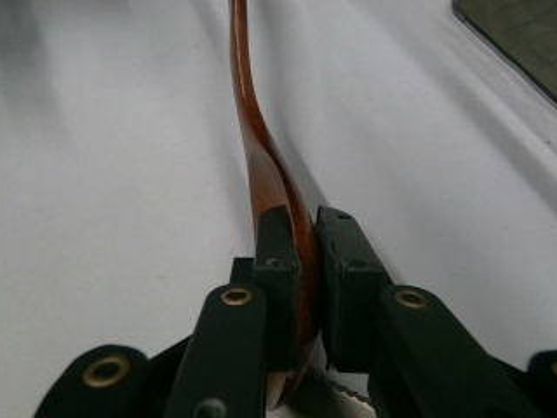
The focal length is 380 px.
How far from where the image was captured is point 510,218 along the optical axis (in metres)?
0.121

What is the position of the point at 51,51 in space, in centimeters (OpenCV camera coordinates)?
(-10.6, -7.4, 17.1)

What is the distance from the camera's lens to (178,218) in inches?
5.09

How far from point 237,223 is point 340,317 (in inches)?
2.48

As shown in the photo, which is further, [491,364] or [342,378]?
[342,378]

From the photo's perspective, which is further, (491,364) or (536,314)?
(536,314)

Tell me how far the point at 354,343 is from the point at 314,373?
2.9cm

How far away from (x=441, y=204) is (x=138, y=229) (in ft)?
0.335

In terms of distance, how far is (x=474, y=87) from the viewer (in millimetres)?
144

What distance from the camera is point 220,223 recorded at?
12.7cm

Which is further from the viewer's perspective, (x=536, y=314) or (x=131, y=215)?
(x=131, y=215)

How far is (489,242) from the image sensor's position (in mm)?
119

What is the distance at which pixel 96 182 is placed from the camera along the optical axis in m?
0.138

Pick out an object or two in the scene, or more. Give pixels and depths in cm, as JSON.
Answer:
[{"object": "spoon", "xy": [275, 201], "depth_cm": 9.6}]

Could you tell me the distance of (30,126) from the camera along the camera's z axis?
0.153 m

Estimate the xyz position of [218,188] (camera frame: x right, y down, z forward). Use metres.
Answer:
(-0.021, -0.007, 0.133)

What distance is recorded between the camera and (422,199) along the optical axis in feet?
0.415
